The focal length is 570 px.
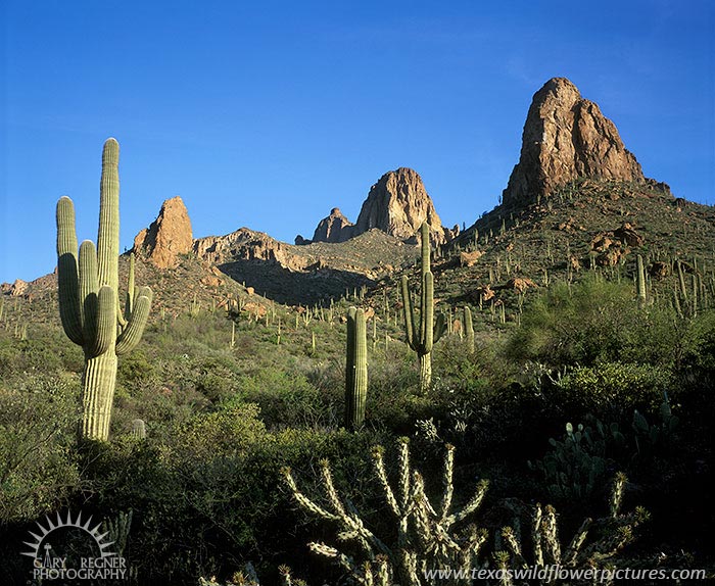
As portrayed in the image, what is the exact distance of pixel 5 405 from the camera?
815 cm

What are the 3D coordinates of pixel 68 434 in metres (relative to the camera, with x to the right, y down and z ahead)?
(-4.45, 2.18, 8.74)

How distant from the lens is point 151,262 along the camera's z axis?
44406mm

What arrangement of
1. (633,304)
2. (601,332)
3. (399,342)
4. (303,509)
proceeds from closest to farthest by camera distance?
(303,509) < (601,332) < (633,304) < (399,342)

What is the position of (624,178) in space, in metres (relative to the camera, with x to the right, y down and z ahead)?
(26.09, -11.22, 55.31)

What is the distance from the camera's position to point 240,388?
1766 cm

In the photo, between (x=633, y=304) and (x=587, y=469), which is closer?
(x=587, y=469)

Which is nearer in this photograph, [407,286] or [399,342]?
[407,286]

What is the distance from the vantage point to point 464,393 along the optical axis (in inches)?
451

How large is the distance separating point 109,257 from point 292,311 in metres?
35.3

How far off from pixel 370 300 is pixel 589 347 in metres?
31.8

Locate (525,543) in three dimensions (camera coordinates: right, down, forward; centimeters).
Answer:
(160, 238, 538)

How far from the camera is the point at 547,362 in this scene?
14.5 metres

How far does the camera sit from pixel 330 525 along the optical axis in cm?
678

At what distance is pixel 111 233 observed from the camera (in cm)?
1010

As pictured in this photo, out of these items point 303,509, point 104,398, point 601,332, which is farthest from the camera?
point 601,332

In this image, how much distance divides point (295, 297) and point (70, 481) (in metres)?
50.6

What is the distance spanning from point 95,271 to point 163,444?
318 cm

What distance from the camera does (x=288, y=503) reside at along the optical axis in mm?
6930

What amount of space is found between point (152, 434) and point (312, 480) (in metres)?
5.80

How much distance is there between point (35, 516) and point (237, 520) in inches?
102

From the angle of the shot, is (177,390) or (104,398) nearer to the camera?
(104,398)

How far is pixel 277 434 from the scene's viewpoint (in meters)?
9.10
